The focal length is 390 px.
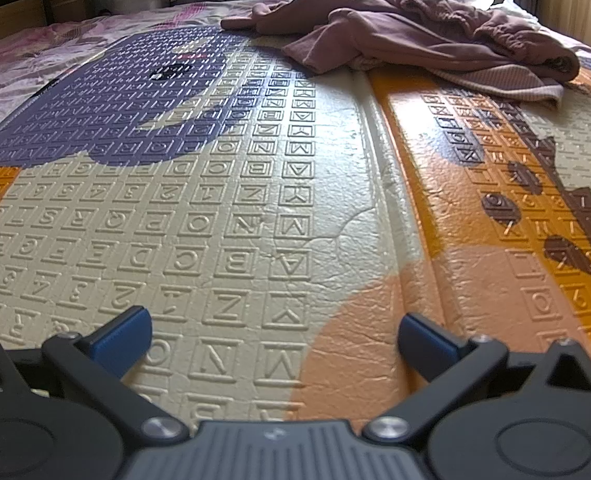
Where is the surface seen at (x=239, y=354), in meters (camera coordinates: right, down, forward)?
(-0.021, 0.043, 0.140)

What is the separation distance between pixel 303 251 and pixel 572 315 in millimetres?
136

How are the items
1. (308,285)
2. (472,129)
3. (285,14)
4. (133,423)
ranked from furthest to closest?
(285,14) > (472,129) > (308,285) > (133,423)

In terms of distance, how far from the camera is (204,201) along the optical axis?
0.692 ft

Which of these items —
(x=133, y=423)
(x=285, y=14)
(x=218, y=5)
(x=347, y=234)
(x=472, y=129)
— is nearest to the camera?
(x=133, y=423)

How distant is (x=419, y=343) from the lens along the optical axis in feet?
0.403

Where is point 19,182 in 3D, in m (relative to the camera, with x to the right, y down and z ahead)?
(-0.203, -0.041, 0.230)

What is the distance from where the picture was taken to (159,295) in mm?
162

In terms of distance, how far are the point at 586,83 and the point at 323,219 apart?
1.637 feet

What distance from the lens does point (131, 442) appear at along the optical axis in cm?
6.1

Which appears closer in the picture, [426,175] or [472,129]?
[426,175]

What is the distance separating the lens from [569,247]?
176 mm

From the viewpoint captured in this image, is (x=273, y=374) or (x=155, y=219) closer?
(x=273, y=374)

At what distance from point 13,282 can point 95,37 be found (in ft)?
2.747

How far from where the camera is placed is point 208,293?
6.42 inches

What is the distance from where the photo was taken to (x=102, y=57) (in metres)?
0.466

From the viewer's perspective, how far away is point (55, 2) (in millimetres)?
1156

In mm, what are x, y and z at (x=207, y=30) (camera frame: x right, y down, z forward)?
(-138, -335, 542)

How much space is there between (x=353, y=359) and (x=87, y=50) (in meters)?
0.776

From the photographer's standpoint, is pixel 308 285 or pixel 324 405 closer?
pixel 324 405

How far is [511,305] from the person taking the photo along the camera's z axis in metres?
0.154

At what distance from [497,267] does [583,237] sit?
0.242 feet

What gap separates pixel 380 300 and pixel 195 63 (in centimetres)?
37.0
